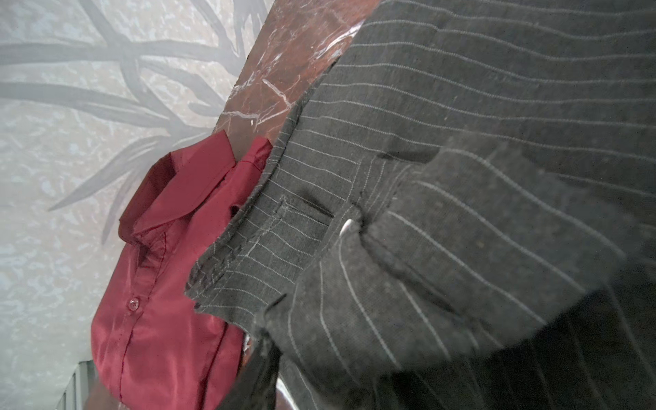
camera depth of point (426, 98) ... 13 centimeters
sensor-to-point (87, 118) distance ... 31 centimeters
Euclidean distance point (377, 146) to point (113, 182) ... 40 centimeters
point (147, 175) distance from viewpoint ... 30 centimeters
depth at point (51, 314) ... 33 centimeters
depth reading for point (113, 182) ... 35 centimeters
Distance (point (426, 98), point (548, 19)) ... 6 centimeters
